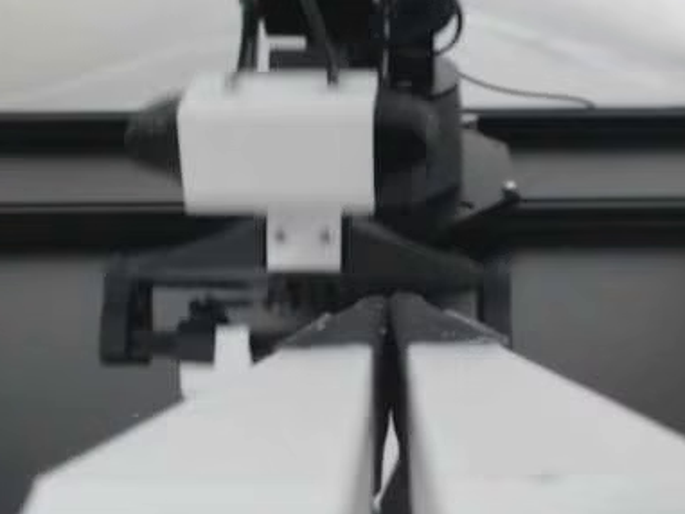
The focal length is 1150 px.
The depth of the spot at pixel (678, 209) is 76.6 centimetres.
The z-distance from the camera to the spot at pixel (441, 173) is 77.2 centimetres.
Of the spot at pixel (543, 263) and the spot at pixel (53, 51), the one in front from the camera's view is the spot at pixel (543, 263).
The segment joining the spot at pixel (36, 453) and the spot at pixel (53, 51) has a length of 48.7 centimetres.
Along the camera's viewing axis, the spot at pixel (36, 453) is 58.7 centimetres out.
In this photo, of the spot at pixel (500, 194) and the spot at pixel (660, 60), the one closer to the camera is the spot at pixel (500, 194).
